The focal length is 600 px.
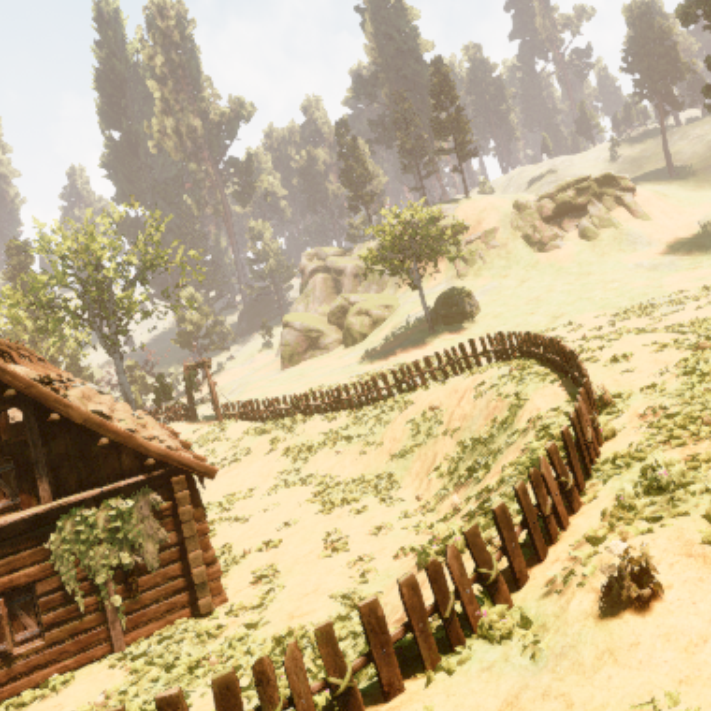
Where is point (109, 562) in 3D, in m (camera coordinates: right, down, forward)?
(-5.57, 4.59, 15.56)

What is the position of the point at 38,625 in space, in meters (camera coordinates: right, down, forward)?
(-6.91, 5.79, 15.34)

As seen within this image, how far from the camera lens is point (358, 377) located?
128 feet

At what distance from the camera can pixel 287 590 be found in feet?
53.1

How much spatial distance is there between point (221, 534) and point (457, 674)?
15.4 metres

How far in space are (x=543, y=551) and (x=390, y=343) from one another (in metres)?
39.7

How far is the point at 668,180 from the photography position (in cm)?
7118

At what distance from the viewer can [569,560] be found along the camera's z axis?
9.26m

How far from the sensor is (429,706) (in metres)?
7.81

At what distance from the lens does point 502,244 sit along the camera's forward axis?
185ft

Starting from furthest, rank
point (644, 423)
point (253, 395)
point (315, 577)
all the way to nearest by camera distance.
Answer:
point (253, 395) > point (315, 577) > point (644, 423)

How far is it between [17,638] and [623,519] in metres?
13.3

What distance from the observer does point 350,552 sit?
17341mm

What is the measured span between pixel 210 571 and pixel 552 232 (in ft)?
151

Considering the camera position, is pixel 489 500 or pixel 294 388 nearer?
pixel 489 500

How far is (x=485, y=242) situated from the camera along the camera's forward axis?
57.3 m

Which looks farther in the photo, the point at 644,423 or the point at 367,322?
the point at 367,322

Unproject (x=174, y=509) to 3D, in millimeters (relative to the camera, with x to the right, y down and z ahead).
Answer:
(-4306, 3601, 16112)

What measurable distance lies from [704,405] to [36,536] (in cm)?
1496

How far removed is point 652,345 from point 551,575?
11.5 m

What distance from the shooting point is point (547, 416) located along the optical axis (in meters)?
16.1

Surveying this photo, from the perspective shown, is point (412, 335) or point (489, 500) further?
point (412, 335)

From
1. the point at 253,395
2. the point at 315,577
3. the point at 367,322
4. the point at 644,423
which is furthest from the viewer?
the point at 367,322
